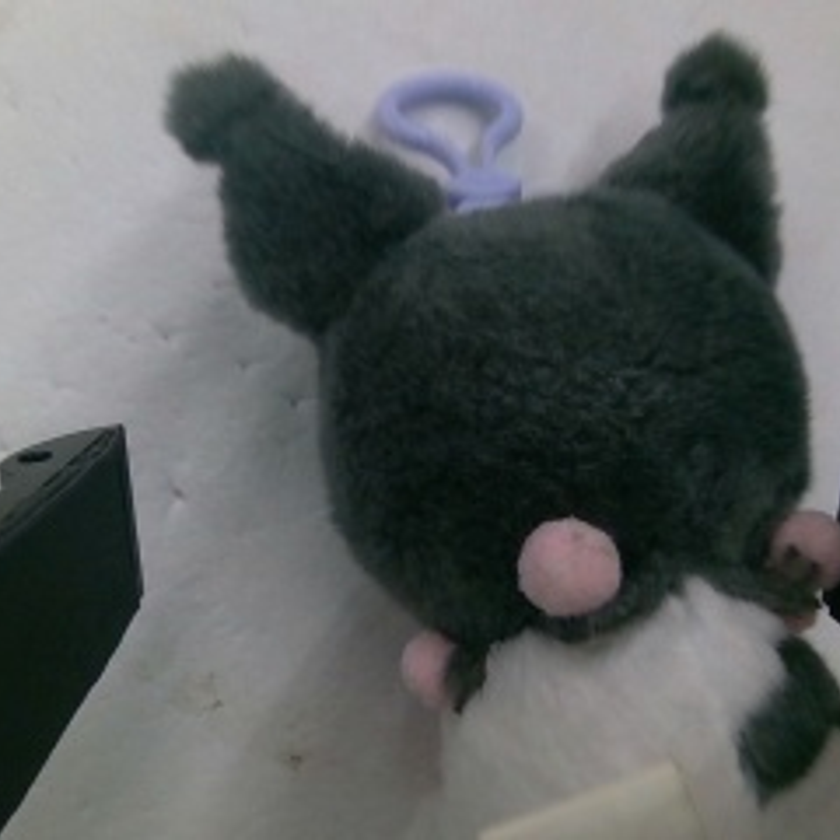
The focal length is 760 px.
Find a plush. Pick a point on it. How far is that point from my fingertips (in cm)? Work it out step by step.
Where the fingertips would meet: at (475, 463), depth ≈ 11.2 cm
Plush: at (561, 428), depth ≈ 7.5 cm
Ahead = object depth - fingertip depth = 7.5 - 11.2 = -3.7 cm
Right of the fingertips ≈ 0.5 cm
Down from the fingertips ≈ -0.6 cm
Distance = sqrt(ahead^2 + right^2 + down^2) = sqrt((-3.7)^2 + 0.5^2 + (-0.6)^2) = 3.8 cm
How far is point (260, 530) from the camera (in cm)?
12.4
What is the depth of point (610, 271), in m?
0.080
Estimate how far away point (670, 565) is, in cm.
7.5
